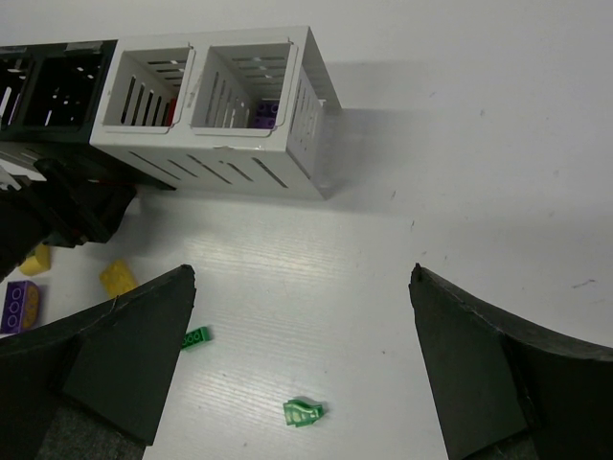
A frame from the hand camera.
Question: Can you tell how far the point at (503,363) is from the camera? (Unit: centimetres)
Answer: Its depth is about 7.5 centimetres.

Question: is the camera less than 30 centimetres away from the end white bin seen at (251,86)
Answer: nope

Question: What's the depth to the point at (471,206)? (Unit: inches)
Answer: Roughly 14.0 inches.

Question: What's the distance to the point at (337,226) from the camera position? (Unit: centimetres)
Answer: 38.8 centimetres from the camera.

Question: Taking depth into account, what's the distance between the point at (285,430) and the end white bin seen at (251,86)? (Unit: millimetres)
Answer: The distance is about 333 millimetres.

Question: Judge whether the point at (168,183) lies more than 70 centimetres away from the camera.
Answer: nope

